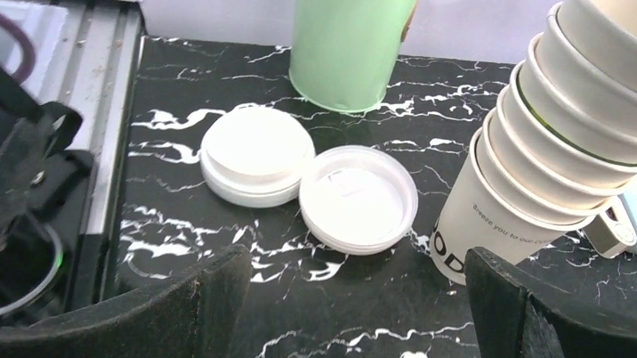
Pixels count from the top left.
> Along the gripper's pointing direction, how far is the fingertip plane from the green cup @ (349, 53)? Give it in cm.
24.6 cm from the fingertips.
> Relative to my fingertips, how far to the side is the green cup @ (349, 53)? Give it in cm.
1.2 cm to the left, more or less.
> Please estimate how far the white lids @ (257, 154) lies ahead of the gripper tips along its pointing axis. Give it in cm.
That'd be 14.2 cm.
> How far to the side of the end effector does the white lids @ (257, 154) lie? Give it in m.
Should be 0.081 m to the left.
